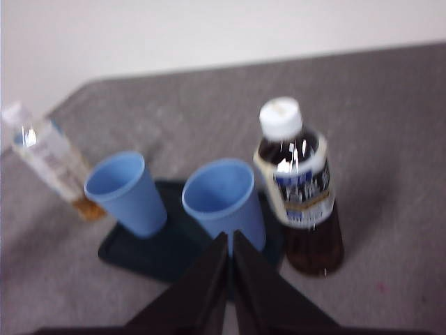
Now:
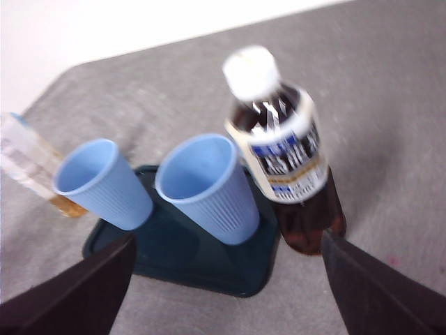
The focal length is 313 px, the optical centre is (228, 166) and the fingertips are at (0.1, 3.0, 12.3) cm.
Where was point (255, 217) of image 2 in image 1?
[263, 237]
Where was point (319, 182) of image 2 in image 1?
[326, 212]
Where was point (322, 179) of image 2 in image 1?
[329, 210]
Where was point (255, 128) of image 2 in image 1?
[281, 163]
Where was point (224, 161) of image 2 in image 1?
[242, 185]
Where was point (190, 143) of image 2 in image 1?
[213, 166]
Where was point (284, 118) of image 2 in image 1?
[305, 158]
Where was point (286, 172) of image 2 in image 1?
[301, 201]
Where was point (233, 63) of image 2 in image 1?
[267, 109]
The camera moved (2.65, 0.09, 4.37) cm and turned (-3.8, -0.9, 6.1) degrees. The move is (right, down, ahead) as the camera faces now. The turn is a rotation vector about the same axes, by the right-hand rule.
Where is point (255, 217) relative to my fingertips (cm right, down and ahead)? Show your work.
In image 1: (263, 237)
Lens distortion: small
With the camera's turn undone = (263, 237) rotated by (3.8, 0.9, -6.1) degrees = (274, 211)
Parallax in x = 274 − 255 = 19 px
Pixels from centre = 274 − 228 = 46 px
Depth = (focal length × move right − pixels from centre × move ahead) / parallax = (313 × 2.65 − 46 × 4.37) / 19 = (829.45 − 201.02) / 19 = 628.43 / 19 = 33.1 cm
Right of the camera = (x − centre x) × depth / focal length = (255 − 228) × 33.1 / 313 = 2.9 cm
Down from the camera = (y − centre y) × depth / focal length = (217 − 166) × 33.1 / 313 = 5.4 cm
From the fingertips = (right, down, depth) − fingertips = (2.9, 5.4, 33.1) − (0.1, 3.0, 12.3) = (2.8, 2.4, 20.8) cm
Between the fingers? no
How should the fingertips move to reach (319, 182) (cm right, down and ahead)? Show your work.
In image 1: (326, 212)
Lens distortion: small
With the camera's turn undone = (326, 212) rotated by (3.8, 0.9, -6.1) degrees = (334, 180)
Parallax in x = 334 − 319 = 15 px
Pixels from centre = 334 − 228 = 106 px
Depth = (focal length × move right − pixels from centre × move ahead) / parallax = (313 × 2.65 − 106 × 4.37) / 15 = (829.45 − 463.22) / 15 = 366.23 / 15 = 24.4 cm
Right of the camera = (x − centre x) × depth / focal length = (319 − 228) × 24.4 / 313 = 7.1 cm
Down from the camera = (y − centre y) × depth / focal length = (182 − 166) × 24.4 / 313 = 1.2 cm
From the fingertips = (right, down, depth) − fingertips = (7.1, 1.2, 24.4) − (0.1, 3.0, 12.3) = (7.0, -1.8, 12.1) cm
Between the fingers? no
